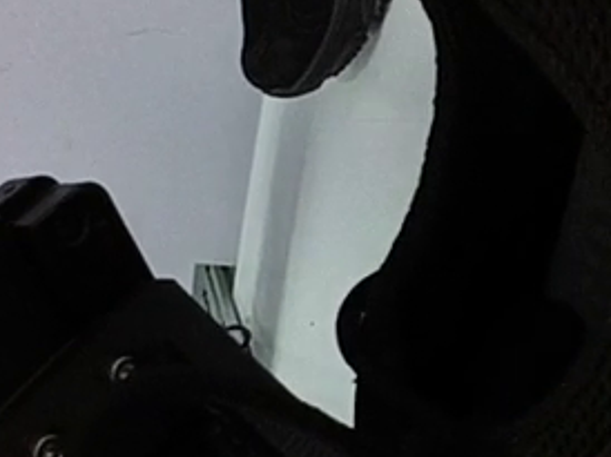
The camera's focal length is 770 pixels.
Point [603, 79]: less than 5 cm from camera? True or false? false
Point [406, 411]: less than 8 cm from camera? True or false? false
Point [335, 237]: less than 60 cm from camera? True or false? true
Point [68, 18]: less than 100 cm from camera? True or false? true
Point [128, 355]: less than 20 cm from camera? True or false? true
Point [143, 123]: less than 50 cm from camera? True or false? false
